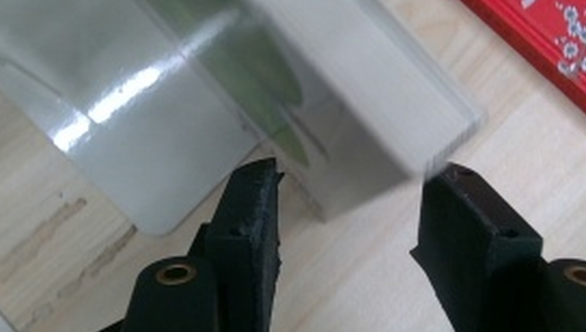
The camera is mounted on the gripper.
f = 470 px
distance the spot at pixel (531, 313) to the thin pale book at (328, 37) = 5 cm
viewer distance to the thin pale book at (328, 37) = 7 cm
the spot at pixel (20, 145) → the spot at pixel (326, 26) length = 17 cm
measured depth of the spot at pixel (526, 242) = 7 cm
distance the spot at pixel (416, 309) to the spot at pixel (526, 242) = 13 cm
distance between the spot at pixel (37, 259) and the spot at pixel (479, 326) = 17 cm
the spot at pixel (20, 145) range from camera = 20 cm
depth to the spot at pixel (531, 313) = 7 cm
